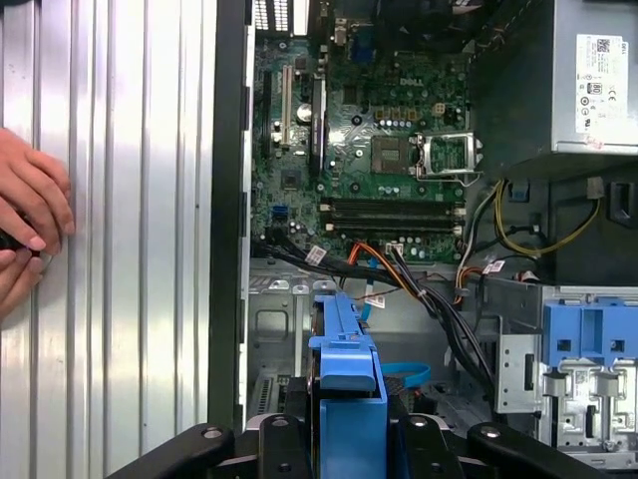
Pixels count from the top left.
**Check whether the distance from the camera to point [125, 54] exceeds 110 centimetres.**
No

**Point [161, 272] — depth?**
About 45 centimetres

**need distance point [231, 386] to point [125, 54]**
About 39 centimetres

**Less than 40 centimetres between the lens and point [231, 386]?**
Yes

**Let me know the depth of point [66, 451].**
About 44 centimetres

